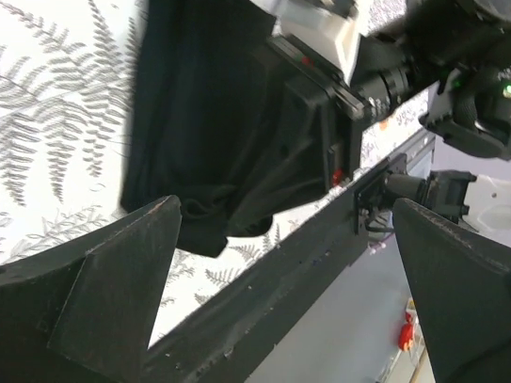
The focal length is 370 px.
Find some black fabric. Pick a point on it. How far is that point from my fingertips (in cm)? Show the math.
Where the fingertips would meet: at (285, 205), depth ≈ 14.9 cm
Black fabric: at (199, 88), depth ≈ 24.2 cm
Ahead = object depth − fingertip depth = 24.2 − 14.9 = 9.3 cm
Right of the fingertips ≈ -5.8 cm
Down from the fingertips ≈ -6.5 cm
Straight-line distance = √(ahead² + right² + down²) = √(9.3² + (-5.8)² + (-6.5)²) = 12.7 cm
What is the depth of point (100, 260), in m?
0.088
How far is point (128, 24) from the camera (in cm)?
21.2
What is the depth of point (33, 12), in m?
0.173
